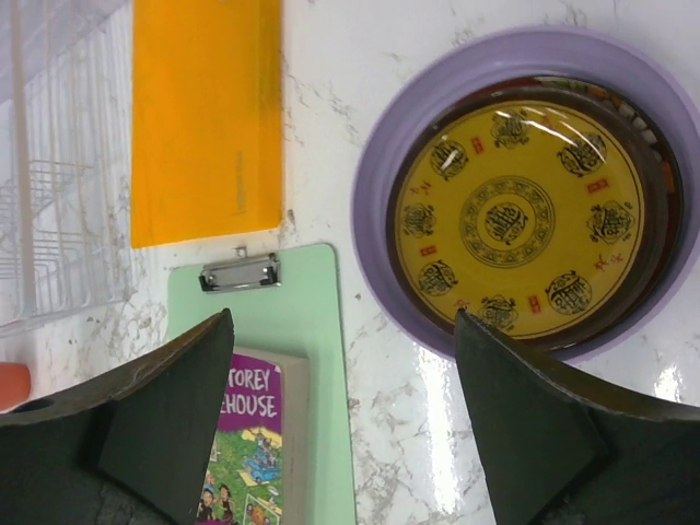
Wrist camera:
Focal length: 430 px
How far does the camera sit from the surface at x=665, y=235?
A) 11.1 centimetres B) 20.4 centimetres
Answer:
B
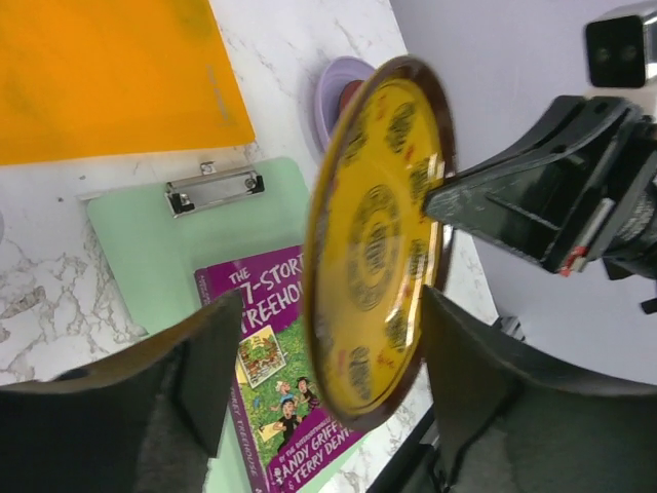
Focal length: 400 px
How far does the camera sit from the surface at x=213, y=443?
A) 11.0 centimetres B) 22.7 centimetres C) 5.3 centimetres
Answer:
A
